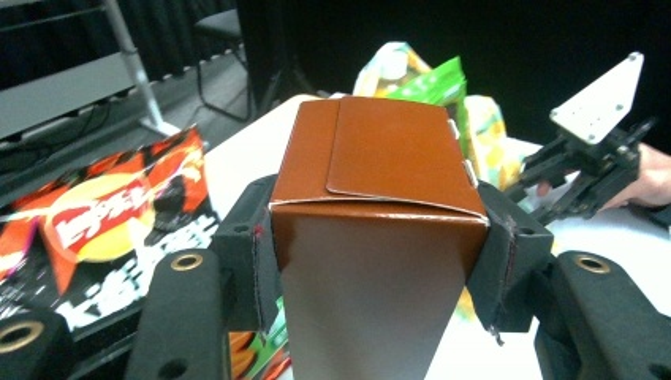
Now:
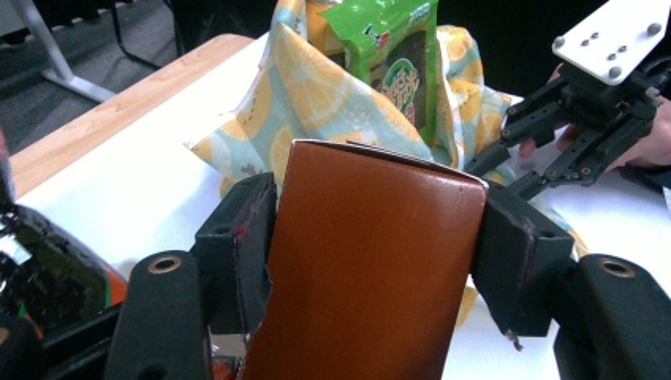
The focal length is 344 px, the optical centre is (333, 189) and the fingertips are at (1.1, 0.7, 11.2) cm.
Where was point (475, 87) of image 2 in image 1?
[498, 142]
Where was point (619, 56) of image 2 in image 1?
[595, 125]
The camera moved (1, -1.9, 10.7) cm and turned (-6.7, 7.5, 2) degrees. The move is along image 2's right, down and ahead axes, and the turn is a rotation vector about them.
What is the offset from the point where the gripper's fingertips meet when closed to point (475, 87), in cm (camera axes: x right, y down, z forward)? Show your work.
Same point in image 1: (498, 142)
Lens distortion: small
Corrected for the turn = (498, 142) rotated by (6.7, -7.5, -2) degrees = (446, 99)
Parallax in x = 446 - 475 = -29 px
Pixels from centre = 446 - 333 = 113 px
Depth = (focal length * move right - pixels from centre * move ahead) / parallax = (344 * 1 - 113 * 10.7) / (-29) = (344 - 1209.1) / (-29) = -865.1 / (-29) = 29.8 cm
Right of the camera = (x - centre x) * depth / focal length = (475 - 333) * 29.8 / 344 = 12.3 cm
Down from the camera = (y - centre y) * depth / focal length = (87 - 189) * 29.8 / 344 = -8.8 cm
Offset = (right, down, depth) - fingertips = (12.3, -8.8, 29.8) - (1.1, 0.7, 11.2) = (11.2, -9.5, 18.6) cm
Between the fingers? no
